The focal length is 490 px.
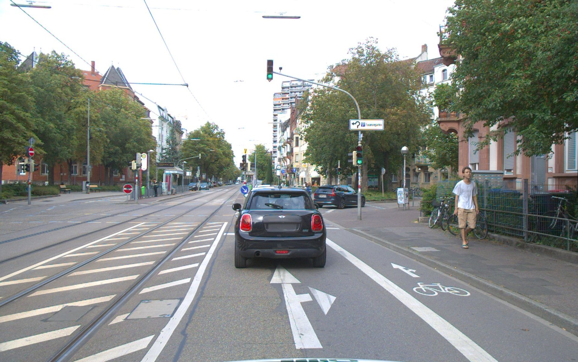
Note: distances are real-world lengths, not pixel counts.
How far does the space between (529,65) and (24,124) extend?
43.6 metres

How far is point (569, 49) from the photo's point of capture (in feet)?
24.0

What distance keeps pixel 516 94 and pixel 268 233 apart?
463 centimetres

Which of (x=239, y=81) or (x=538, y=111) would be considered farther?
(x=239, y=81)

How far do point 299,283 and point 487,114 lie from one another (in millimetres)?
4521

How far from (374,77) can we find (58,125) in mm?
32531

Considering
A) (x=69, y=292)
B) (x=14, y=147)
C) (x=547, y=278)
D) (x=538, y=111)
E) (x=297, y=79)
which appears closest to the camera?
(x=69, y=292)

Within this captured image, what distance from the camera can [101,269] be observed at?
28.9ft

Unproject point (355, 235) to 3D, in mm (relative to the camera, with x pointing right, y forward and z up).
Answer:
(1903, 15111, -1706)

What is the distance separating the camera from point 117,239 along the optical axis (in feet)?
44.5

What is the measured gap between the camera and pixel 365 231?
15.8m

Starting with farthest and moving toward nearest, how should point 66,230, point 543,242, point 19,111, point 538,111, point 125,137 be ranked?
point 125,137 > point 19,111 > point 66,230 > point 543,242 > point 538,111

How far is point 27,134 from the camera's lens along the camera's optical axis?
40.6 metres

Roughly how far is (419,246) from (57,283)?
7.73 m

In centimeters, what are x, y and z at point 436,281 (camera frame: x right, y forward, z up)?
(230, 781, -159)

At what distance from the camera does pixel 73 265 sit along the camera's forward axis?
924cm

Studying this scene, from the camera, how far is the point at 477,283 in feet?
25.2

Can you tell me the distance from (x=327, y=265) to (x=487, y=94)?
4167 millimetres

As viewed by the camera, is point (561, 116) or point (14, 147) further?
point (14, 147)

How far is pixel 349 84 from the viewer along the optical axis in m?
42.4

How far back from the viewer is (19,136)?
129ft

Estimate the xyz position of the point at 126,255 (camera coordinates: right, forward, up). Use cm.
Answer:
(-364, 1059, -160)
